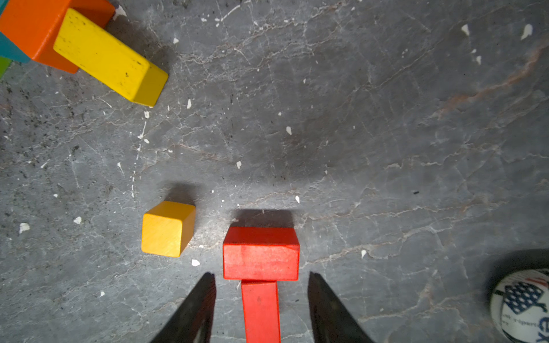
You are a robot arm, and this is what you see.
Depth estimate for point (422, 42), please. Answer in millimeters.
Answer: 151 millimeters
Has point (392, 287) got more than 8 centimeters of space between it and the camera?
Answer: Yes
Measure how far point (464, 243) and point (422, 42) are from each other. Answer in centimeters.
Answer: 17.0 centimeters
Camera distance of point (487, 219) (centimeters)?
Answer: 17.4 centimeters
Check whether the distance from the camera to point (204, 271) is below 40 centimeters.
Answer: Yes
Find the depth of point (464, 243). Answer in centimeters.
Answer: 17.8 centimeters
